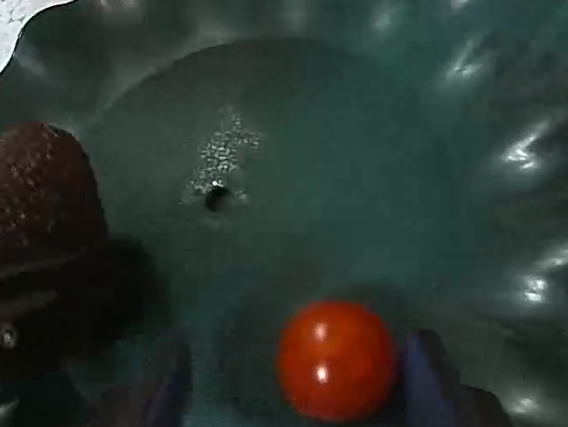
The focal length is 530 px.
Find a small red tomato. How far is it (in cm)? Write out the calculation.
Position in the image: (336, 360)
Opposite edges: (275, 362), (397, 362)
Span in the image = 397 − 275 = 122 px
Actual span ≈ 2.7 cm
Distance = focal length × actual span ÷ span in the image = 530 × 2.7 ÷ 122 = 11.7 cm
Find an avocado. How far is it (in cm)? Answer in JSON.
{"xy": [10, 199], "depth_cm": 13.3}
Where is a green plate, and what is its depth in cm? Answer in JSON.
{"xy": [554, 60], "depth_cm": 13.0}
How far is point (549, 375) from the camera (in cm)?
10.3
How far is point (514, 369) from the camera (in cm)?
10.9
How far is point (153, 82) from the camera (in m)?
0.185
